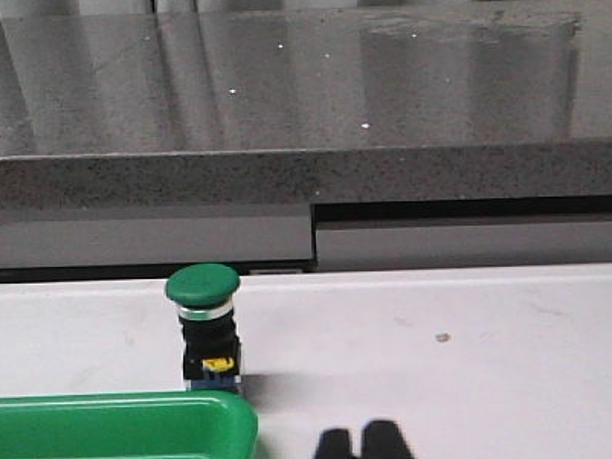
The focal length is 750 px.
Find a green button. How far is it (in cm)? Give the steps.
Location: (202, 285)
Edge pixels: (167, 285), (238, 285)
Size in pixels = 238 − 167 = 71 px
Real size ≈ 3.7 cm
Depth = focal length × real size / size in pixels = 750 × 3.7 / 71 = 39.1 cm
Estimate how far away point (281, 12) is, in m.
1.02
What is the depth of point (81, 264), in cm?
56.8
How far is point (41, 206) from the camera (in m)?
0.53
